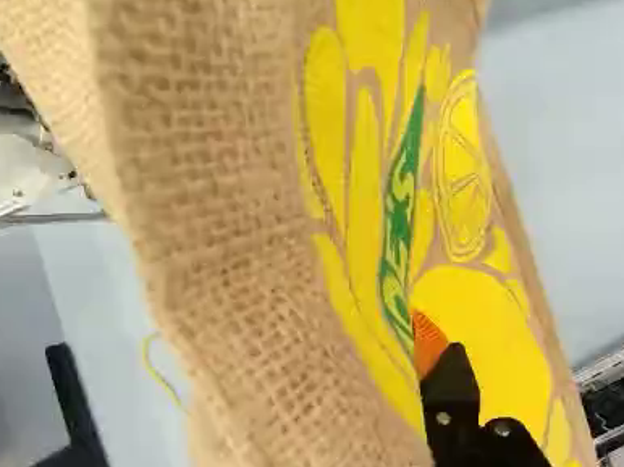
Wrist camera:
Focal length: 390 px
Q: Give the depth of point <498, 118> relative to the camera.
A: About 0.84 m.
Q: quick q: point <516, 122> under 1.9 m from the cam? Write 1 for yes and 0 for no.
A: 1
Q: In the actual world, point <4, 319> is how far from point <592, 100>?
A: Somewhere around 2.04 m.
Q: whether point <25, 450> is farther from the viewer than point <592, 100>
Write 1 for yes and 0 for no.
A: 1
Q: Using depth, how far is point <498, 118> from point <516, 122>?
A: My estimate is 0.04 m.
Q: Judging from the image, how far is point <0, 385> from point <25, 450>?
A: Close to 0.26 m.
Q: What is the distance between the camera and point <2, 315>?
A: That's 1.68 m.
